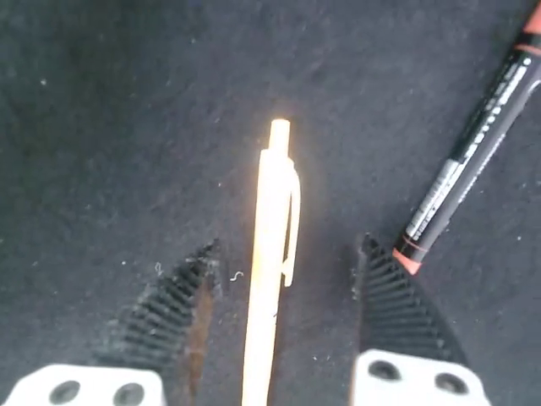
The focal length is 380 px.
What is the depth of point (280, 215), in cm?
13.1
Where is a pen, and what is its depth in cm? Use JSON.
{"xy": [275, 187], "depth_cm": 12.7}
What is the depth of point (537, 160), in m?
0.130
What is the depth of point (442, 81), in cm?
11.9
